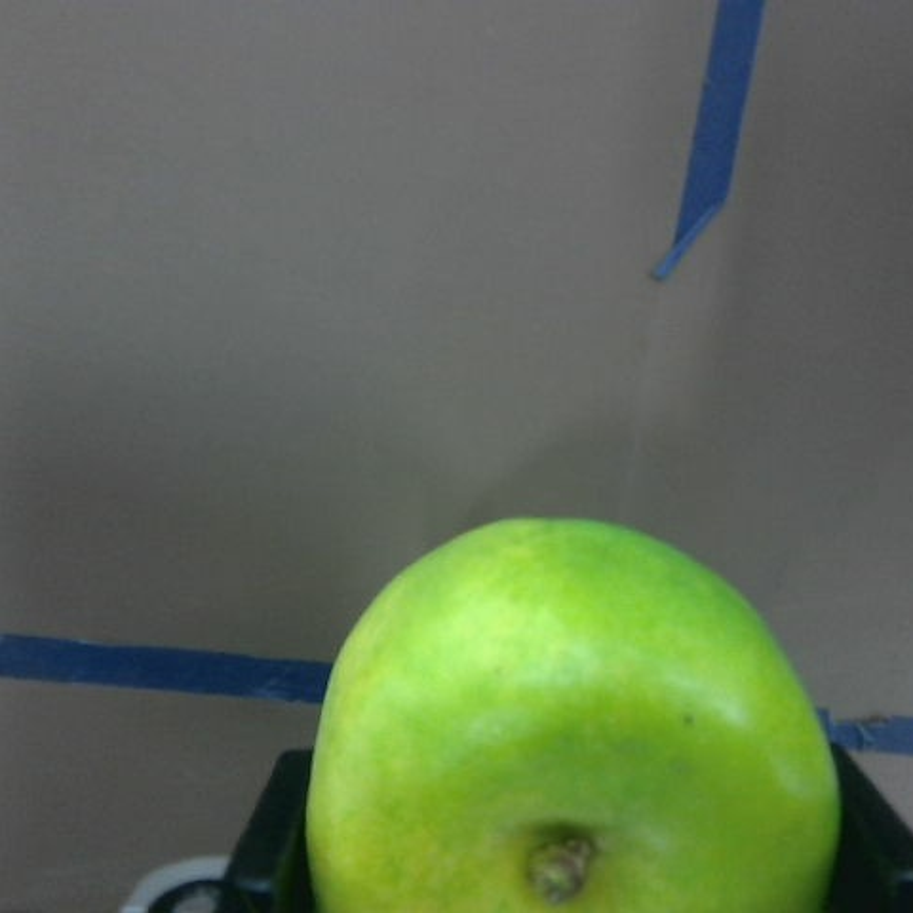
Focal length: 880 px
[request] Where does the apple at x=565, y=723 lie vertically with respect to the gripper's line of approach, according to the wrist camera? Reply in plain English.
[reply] In the eye-in-hand camera, the up/down gap between the gripper's aim and the apple at x=565, y=723 is 2.0 cm up.
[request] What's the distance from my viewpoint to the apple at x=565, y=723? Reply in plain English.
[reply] Seen from the camera, the apple at x=565, y=723 lies at a depth of 13.4 cm.
